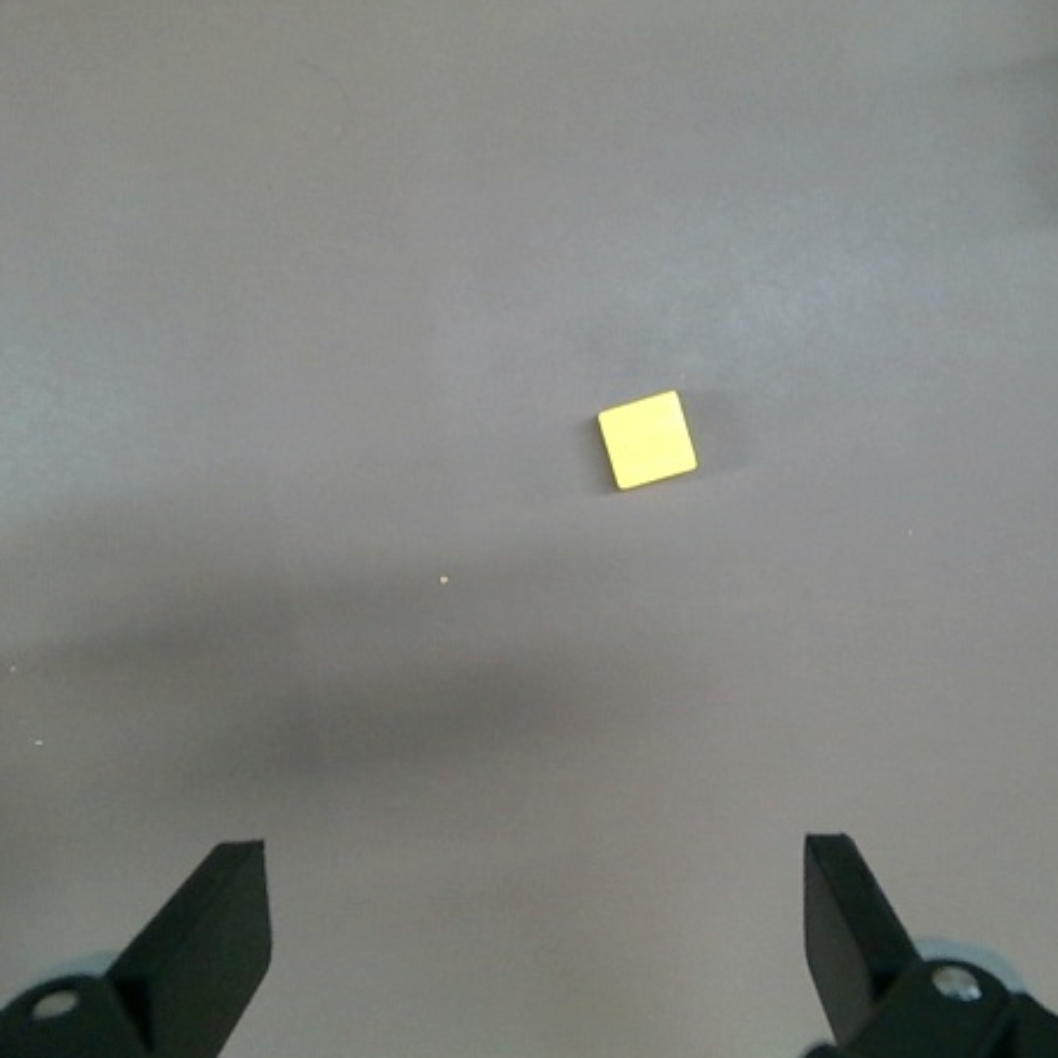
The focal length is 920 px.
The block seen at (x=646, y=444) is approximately 5 cm in width.
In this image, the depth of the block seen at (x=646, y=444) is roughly 56 cm.
